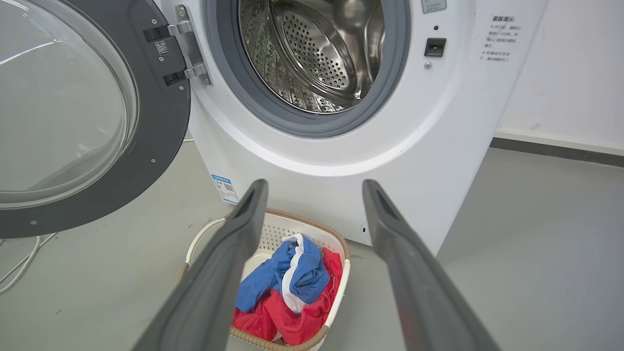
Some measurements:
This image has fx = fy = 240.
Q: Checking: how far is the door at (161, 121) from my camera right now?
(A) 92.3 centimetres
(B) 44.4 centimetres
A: (B) 44.4 centimetres
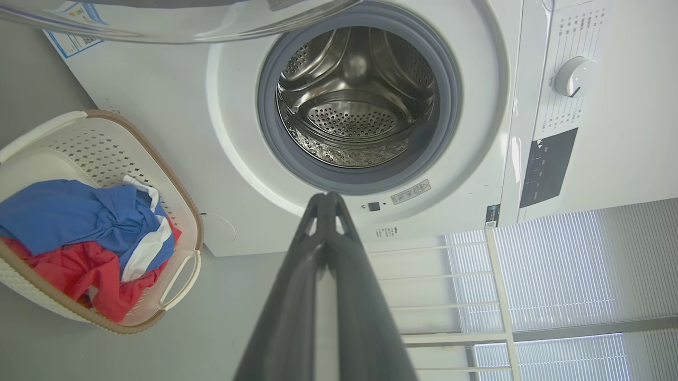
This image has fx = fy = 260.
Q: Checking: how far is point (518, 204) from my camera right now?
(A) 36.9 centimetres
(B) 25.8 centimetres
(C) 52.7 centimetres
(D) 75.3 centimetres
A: (C) 52.7 centimetres
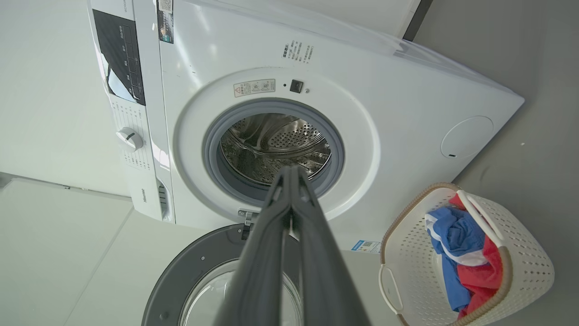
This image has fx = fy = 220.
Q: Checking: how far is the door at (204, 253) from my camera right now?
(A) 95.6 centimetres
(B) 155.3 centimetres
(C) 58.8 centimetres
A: (C) 58.8 centimetres
